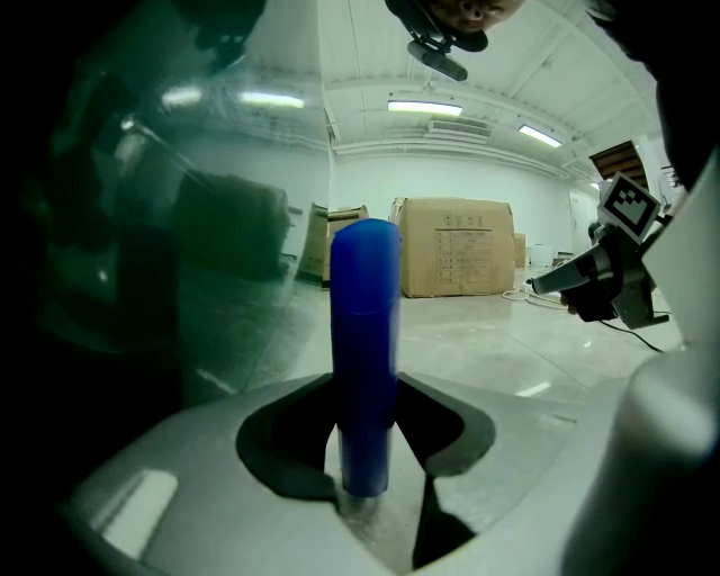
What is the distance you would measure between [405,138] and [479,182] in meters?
1.81

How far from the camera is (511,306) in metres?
0.50

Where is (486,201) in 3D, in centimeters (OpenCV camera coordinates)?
(56.2, -39.6, 60.6)

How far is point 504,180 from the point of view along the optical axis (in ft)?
8.93

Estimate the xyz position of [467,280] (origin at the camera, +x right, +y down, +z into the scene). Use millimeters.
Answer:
(473, -43, 681)

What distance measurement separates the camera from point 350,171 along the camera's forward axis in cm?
305.5

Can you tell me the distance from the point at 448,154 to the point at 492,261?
145.92 inches

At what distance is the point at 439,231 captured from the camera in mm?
656

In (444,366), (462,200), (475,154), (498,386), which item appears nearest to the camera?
(498,386)

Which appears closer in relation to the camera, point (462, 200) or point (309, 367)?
point (309, 367)

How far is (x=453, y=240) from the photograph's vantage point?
654 millimetres

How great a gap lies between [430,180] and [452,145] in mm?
848

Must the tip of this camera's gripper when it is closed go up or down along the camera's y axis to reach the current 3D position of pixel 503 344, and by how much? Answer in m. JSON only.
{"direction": "down", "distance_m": 0.059}

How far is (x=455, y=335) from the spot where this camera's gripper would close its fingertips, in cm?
32.5

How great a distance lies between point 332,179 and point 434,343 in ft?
11.15

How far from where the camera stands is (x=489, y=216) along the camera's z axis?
0.61 m

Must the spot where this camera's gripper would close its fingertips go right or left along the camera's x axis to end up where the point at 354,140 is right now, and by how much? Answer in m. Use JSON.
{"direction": "left", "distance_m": 0.128}

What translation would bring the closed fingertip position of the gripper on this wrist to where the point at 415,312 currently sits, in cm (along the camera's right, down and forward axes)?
(17.3, 1.9, 43.3)

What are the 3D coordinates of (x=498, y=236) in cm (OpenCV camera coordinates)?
(62.0, -24.1, 62.1)

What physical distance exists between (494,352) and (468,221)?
1.944 feet

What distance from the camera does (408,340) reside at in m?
0.36

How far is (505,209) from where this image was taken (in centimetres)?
59.7

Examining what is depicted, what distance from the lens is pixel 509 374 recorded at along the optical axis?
19.9 centimetres

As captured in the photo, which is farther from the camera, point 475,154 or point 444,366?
point 475,154

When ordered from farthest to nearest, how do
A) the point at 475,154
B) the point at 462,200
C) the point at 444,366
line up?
the point at 475,154 → the point at 462,200 → the point at 444,366

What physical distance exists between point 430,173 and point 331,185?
2.02 metres
